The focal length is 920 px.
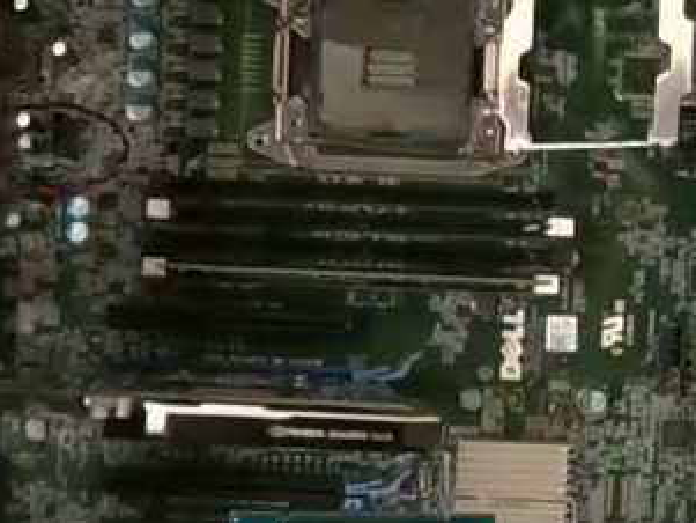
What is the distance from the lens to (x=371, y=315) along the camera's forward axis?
1.123 ft

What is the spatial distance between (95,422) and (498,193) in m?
0.172

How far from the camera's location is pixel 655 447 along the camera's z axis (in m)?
0.346

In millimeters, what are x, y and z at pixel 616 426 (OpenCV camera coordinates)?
(100, 63, 346)

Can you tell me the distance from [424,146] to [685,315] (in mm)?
117

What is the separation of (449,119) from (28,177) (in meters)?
0.156

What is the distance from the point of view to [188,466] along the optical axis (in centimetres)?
33.5

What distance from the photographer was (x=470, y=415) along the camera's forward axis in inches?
13.49

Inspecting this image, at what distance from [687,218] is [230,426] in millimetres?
193

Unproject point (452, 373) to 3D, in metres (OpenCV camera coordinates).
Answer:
(0.039, 0.042, 0.343)

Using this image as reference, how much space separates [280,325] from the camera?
0.338 meters

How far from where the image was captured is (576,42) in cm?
35.1

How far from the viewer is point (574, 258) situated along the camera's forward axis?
34.0 centimetres

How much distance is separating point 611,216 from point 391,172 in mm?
84

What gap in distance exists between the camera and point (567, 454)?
1.115 ft

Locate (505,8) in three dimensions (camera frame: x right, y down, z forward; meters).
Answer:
(0.056, -0.091, 0.345)

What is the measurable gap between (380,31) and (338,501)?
172mm

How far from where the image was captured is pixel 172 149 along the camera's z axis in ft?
1.116
